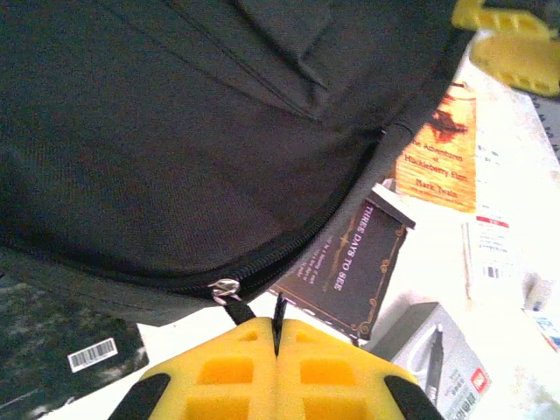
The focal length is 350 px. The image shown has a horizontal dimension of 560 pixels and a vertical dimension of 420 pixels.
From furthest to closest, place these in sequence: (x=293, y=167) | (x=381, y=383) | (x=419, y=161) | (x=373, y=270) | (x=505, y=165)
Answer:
(x=505, y=165) > (x=419, y=161) > (x=373, y=270) > (x=293, y=167) > (x=381, y=383)

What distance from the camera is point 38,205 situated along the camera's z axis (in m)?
0.159

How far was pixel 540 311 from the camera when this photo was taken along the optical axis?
0.387 m

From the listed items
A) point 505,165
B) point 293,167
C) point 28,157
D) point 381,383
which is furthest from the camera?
point 505,165

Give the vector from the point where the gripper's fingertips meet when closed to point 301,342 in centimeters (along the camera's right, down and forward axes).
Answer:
(0.5, -0.5, -1.6)

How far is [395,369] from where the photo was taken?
0.217 feet

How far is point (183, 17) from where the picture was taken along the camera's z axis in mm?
212

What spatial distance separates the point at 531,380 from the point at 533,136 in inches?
13.83

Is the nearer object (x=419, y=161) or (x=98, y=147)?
(x=98, y=147)

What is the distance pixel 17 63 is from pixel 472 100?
47.4cm

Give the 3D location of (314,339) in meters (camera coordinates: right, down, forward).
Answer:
(0.009, 0.029, 0.079)

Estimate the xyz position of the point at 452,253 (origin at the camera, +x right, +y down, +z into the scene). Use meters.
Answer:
(0.197, 0.045, 0.378)

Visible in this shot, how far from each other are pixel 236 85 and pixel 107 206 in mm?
107

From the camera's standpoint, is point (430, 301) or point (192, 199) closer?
point (192, 199)

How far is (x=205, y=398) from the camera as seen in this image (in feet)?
0.193

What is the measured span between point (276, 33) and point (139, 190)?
0.425 ft

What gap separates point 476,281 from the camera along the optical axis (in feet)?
1.237

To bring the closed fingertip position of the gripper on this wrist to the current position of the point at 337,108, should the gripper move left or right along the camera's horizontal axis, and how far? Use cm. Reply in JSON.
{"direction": "right", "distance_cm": 4.0}

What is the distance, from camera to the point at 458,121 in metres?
0.402

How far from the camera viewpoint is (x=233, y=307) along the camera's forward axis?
0.445 ft

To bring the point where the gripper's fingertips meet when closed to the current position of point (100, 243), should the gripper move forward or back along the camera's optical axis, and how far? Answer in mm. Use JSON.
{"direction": "forward", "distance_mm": 65}

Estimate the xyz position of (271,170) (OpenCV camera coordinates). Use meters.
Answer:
(-0.001, -0.025, 0.202)

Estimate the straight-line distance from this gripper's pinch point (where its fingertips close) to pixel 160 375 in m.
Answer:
0.038

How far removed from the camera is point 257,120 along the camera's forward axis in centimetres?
21.2

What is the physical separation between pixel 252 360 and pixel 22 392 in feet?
0.633

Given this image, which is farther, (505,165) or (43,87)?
(505,165)

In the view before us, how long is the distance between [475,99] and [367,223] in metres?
0.295
